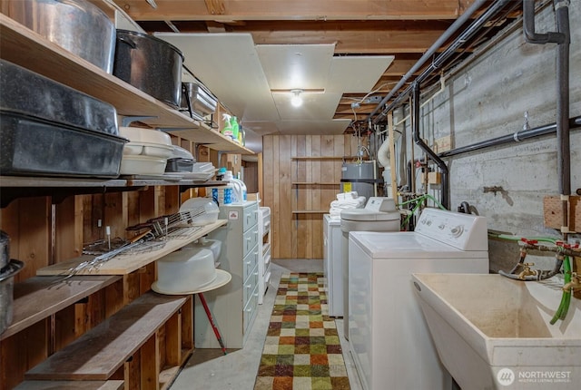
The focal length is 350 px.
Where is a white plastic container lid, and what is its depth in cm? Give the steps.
Position in the image: (144, 135)
Opposite edges: (119, 131), (171, 140)
Size in the image = √((171 - 119)² + (140 - 131)²) = 53 px
True size ≈ 26.2 cm
Distance = focal length × true size / size in the image = 350 × 26.2 / 53 = 173.0 cm
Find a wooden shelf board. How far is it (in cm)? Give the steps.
Position in the image: (129, 259)
Opposite edges: (36, 274), (227, 221)
Size in the image = √((227 - 36)² + (274 - 221)²) = 198 px
True size ≈ 97.7 cm
Distance = focal length × true size / size in the image = 350 × 97.7 / 198 = 172.7 cm
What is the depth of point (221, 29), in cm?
252.8
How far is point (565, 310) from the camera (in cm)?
167.3
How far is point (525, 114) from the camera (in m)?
2.147
